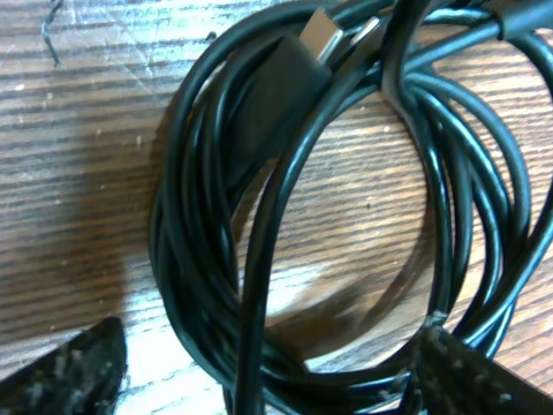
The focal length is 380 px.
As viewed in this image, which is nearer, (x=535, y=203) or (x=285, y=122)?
(x=285, y=122)

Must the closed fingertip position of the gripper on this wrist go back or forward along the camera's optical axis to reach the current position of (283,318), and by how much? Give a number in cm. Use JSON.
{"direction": "forward", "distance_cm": 2.4}

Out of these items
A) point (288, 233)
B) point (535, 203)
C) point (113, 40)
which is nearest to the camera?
point (113, 40)

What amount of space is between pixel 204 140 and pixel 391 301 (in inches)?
3.30

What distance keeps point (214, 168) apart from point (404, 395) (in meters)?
0.087

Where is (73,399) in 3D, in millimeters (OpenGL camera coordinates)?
(-40, -38, -72)

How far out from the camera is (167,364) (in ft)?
0.368

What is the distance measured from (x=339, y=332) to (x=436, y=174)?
0.061 metres

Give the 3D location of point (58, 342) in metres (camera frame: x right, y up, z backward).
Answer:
(-0.060, -0.037, -0.101)

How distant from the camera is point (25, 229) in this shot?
93 mm

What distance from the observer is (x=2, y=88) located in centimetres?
8.5

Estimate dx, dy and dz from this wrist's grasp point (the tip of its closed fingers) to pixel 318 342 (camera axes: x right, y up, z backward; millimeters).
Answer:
(15, -11, -30)

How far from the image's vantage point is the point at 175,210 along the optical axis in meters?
0.093

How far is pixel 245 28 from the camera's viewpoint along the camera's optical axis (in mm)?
93

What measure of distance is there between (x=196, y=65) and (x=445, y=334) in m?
0.087

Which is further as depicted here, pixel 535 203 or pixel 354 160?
pixel 535 203

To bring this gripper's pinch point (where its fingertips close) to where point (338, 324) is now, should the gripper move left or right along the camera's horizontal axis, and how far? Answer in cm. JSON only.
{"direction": "right", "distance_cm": 2.2}

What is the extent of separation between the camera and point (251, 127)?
0.092m

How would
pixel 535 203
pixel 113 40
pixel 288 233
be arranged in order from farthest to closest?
pixel 535 203 → pixel 288 233 → pixel 113 40

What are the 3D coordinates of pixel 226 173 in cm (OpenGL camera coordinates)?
(-1.3, 0.9, -9.7)

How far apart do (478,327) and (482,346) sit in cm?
1.1

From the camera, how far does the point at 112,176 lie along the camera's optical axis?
0.096 m

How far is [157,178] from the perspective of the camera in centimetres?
9.9

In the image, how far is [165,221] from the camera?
9.5 centimetres

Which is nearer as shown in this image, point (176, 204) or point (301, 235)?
point (176, 204)

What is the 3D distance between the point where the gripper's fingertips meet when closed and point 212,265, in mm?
24

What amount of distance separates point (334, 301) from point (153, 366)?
0.059m
